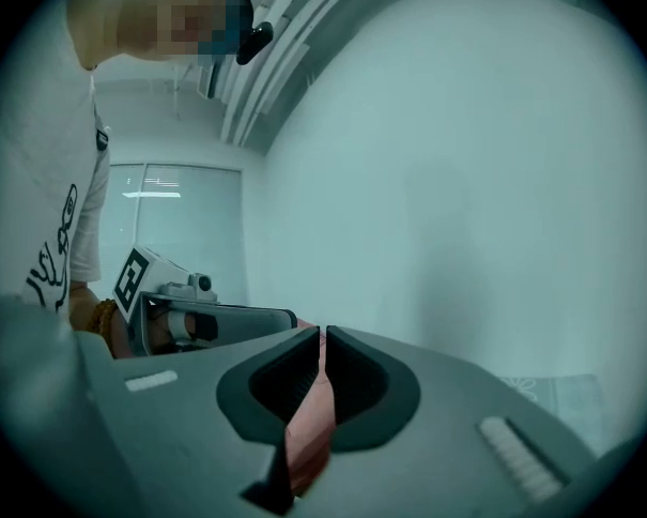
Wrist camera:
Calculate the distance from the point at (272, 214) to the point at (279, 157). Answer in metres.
0.62
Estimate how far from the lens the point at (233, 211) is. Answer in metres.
1.71
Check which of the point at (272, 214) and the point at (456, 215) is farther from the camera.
point at (272, 214)
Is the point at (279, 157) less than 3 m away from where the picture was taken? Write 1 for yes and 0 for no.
1
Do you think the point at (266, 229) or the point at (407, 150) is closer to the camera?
point at (407, 150)
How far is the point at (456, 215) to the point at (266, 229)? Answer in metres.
1.88
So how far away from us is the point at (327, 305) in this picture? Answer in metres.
1.04
